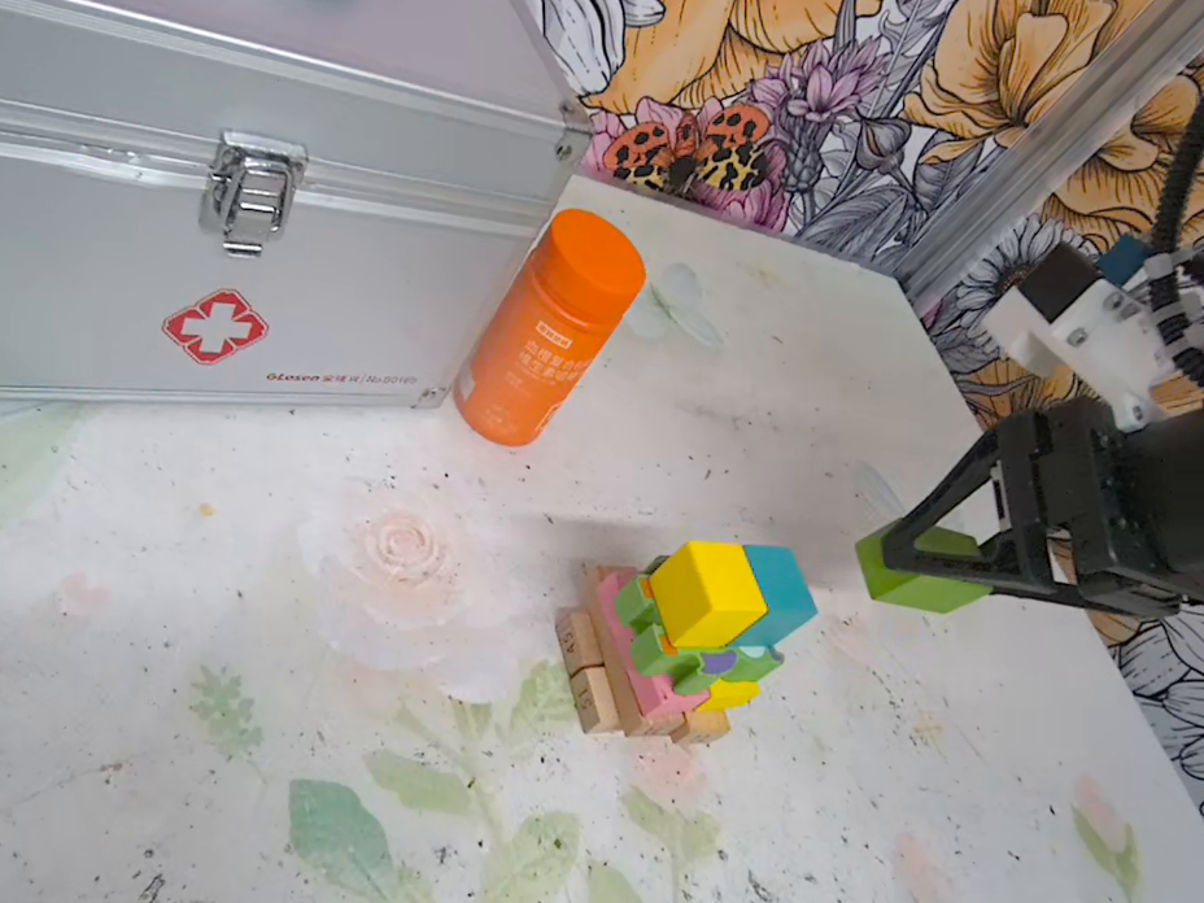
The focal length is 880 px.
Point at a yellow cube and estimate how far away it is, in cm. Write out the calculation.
Position in the image: (709, 597)
Edge pixels: (691, 543), (723, 646)
Apparent size = √((723 - 691)² + (646 - 543)²) = 108 px
Real size ≈ 4.1 cm
Depth = focal length · real size / apparent size = 880 · 4.1 / 108 = 33.4 cm
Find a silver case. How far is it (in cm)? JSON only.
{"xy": [34, 62], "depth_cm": 24.6}
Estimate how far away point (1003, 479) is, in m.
0.355
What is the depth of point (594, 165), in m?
0.704
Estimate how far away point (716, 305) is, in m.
0.651
